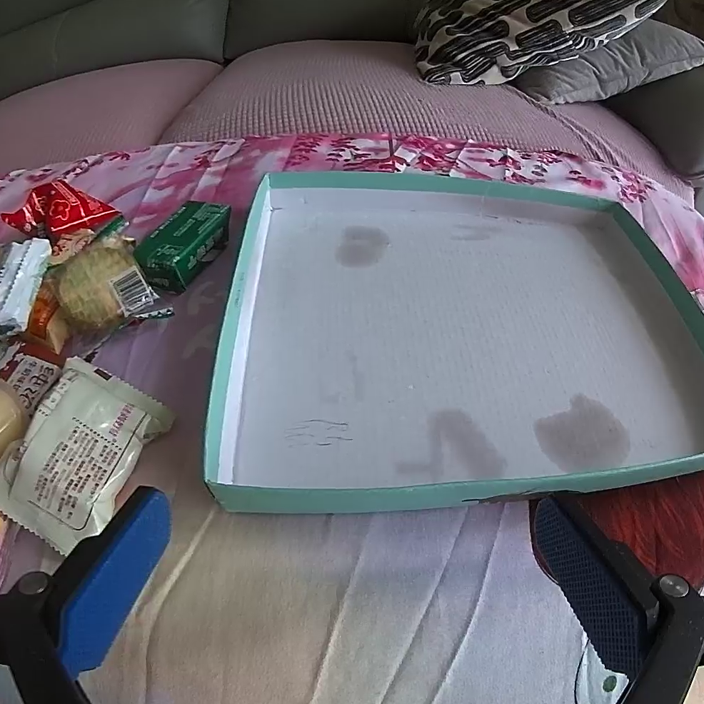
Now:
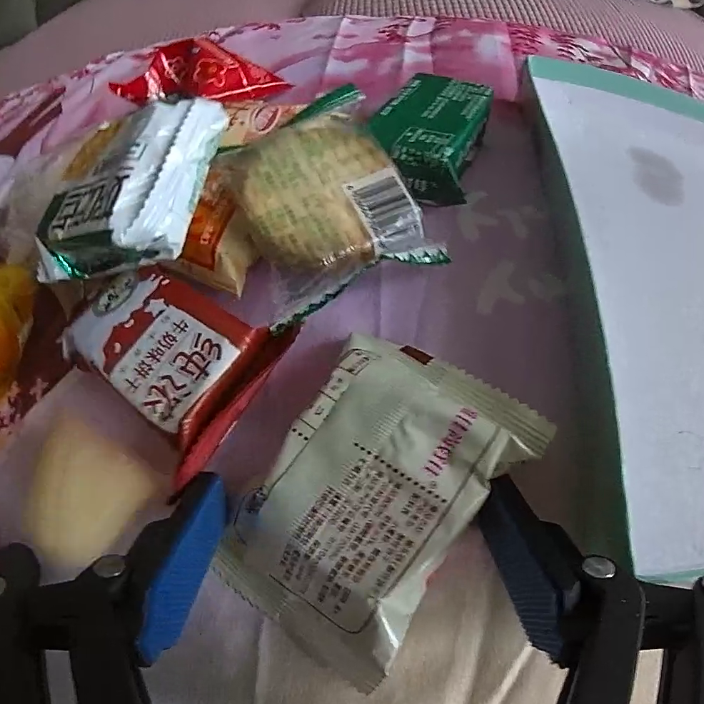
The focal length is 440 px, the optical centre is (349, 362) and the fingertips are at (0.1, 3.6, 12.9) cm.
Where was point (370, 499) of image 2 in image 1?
[82, 448]
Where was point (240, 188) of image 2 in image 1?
[57, 289]
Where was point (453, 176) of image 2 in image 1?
[178, 274]
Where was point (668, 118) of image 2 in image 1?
[402, 196]
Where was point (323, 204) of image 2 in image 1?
[97, 292]
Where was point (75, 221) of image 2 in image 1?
out of view
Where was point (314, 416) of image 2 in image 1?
[50, 403]
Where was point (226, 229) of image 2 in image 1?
[54, 315]
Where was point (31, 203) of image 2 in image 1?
out of view
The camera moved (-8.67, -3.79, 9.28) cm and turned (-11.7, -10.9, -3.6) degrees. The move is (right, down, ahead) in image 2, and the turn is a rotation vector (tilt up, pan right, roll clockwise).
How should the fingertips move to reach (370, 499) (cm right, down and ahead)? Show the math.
In image 1: (82, 448)
Lens distortion: too large to triangulate
Estimated depth: about 10.0 cm
Right of the camera = (x - centre x) * depth / focal length = (370 - 349) * 10.0 / 440 = 0.5 cm
Down from the camera = (y - centre y) * depth / focal length = (499 - 362) * 10.0 / 440 = 3.1 cm
Offset = (right, down, depth) - fingertips = (0.5, 3.1, 10.0) - (0.1, 3.6, 12.9) = (0.4, -0.5, -2.9) cm
Is that point where the fingertips would close? maybe
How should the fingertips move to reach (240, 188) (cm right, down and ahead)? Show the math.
In image 1: (57, 289)
Lens distortion: too large to triangulate
Estimated depth: about 12.8 cm
Right of the camera: about -3.4 cm
Down from the camera: about -5.5 cm
Offset = (right, down, depth) - fingertips = (-3.4, -5.5, 12.8) - (0.1, 3.6, 12.9) = (-3.5, -9.1, -0.1) cm
Is that point where the fingertips would close? no
